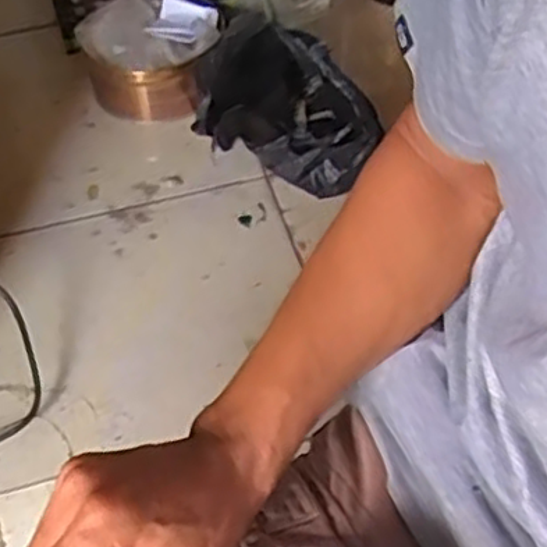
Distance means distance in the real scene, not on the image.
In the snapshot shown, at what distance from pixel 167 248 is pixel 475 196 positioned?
22.55 inches

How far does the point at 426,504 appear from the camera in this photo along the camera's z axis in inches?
17.70

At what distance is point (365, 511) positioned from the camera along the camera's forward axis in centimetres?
45.6

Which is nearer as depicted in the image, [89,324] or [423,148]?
[423,148]

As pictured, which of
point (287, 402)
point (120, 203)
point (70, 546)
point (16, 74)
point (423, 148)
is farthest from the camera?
point (16, 74)

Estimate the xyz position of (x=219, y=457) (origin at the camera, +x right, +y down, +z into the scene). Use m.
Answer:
(-0.027, 0.091, 0.408)

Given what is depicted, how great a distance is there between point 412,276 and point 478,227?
0.047 m

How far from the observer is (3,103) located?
115.6 cm

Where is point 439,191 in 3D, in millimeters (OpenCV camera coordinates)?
(92, -46, 467)

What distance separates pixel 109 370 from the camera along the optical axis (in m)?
0.895

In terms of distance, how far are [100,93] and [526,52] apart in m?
0.884

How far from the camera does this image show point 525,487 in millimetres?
407

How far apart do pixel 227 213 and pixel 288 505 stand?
596 millimetres

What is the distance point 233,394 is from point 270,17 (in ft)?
2.536

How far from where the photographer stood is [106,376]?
891 mm

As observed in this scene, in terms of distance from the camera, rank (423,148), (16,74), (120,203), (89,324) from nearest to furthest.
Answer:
(423,148) < (89,324) < (120,203) < (16,74)

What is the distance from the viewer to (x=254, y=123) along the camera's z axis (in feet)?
3.343

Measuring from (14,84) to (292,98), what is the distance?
1.314ft

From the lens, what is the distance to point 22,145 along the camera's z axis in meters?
1.148

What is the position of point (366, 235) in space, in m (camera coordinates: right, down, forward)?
(0.052, -0.021, 0.461)

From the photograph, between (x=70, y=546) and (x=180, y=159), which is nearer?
(x=70, y=546)

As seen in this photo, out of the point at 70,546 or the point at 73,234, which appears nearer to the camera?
the point at 70,546

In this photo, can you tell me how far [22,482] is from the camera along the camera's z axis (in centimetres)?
82.0
